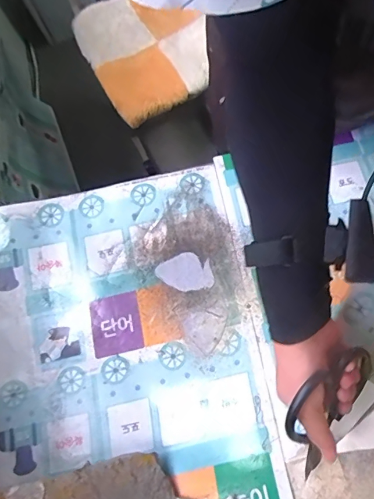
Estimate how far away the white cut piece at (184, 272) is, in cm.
58.2
